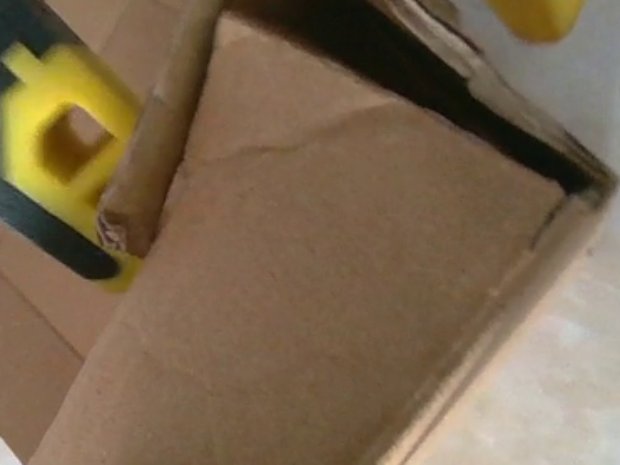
The distance between the lens and the point at (x=42, y=313) is 28 centimeters.
Looking through the camera, the point at (x=585, y=300) is about 20 centimeters away.
Of the point at (x=76, y=325) and the point at (x=540, y=201), the camera is closer to the point at (x=540, y=201).
From where the picture was taken, the point at (x=69, y=362) is about 27 centimeters away.
In this photo, of the point at (x=323, y=427) and the point at (x=15, y=271), the one closer to the camera is the point at (x=323, y=427).
The vector from the point at (x=540, y=201) to the point at (x=585, y=300) has a length of 15 centimeters.
